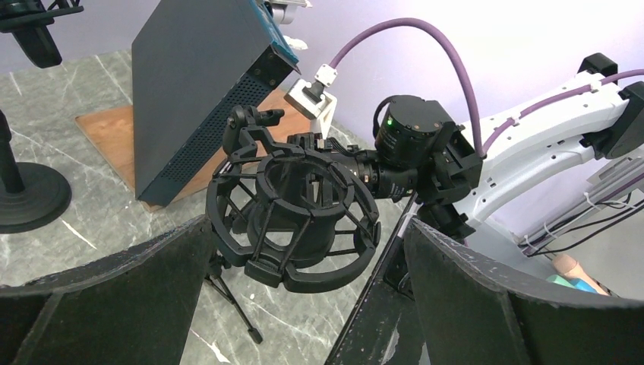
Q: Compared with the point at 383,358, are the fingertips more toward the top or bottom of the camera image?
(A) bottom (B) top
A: B
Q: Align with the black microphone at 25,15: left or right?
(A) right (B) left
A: B
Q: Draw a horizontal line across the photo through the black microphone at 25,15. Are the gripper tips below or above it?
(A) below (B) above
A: A
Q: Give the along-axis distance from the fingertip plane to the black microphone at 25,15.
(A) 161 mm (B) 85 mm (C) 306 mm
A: A
